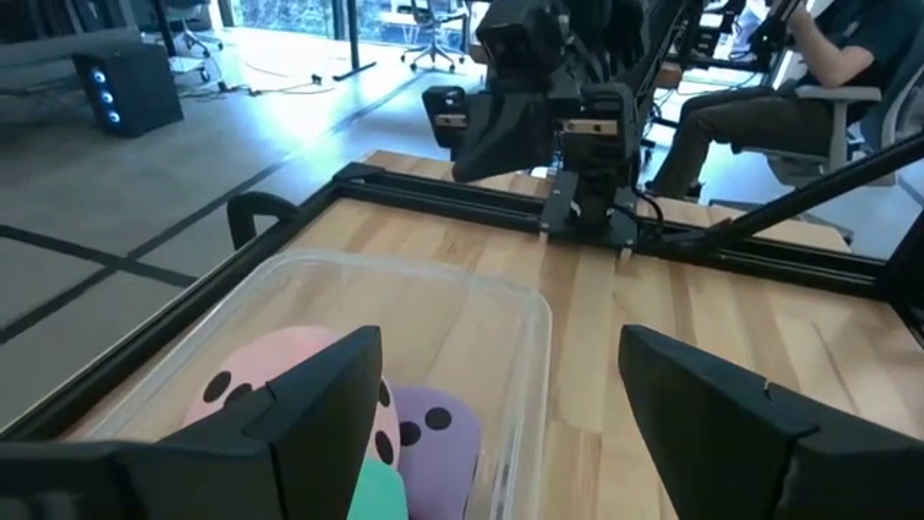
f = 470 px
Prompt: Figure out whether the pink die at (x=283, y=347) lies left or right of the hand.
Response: Left, judging by the image.

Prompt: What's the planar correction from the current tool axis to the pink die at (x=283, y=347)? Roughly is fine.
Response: Move 10 centimeters left and 6 centimeters down.

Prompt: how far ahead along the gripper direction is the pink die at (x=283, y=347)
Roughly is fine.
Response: Estimated 10 centimeters.

